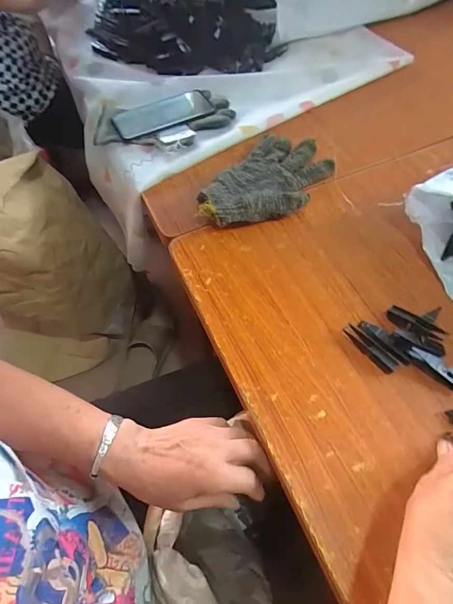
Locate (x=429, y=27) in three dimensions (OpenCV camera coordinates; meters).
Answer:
(0.423, -0.570, 0.769)

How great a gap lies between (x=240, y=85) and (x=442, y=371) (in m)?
0.543

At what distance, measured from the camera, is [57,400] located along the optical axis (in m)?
0.368

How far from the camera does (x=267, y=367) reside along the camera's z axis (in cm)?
40.3

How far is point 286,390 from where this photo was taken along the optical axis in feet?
1.286

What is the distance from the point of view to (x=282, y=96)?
26.00 inches

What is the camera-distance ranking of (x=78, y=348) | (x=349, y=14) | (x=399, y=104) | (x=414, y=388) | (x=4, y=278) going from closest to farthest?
1. (x=414, y=388)
2. (x=399, y=104)
3. (x=4, y=278)
4. (x=349, y=14)
5. (x=78, y=348)

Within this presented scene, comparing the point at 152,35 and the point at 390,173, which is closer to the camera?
the point at 390,173

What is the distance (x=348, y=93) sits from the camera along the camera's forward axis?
63.8cm

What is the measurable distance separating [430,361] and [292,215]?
0.818 feet

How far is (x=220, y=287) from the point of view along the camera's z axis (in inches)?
18.00

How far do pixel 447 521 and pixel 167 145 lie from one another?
1.845 feet

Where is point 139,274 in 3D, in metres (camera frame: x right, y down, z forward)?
(-0.241, -0.077, 1.028)

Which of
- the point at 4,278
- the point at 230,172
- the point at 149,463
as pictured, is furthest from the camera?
the point at 4,278

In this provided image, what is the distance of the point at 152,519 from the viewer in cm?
41.1

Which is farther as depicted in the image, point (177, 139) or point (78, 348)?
point (78, 348)

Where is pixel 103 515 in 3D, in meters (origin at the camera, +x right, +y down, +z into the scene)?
(-0.123, 0.213, 0.370)

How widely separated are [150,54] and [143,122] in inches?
7.66

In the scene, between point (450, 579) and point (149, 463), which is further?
point (149, 463)

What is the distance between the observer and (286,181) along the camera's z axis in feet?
1.722

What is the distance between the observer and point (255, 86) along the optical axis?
64.3 cm

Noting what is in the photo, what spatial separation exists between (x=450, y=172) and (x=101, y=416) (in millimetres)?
482

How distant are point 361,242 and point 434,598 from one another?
0.367m
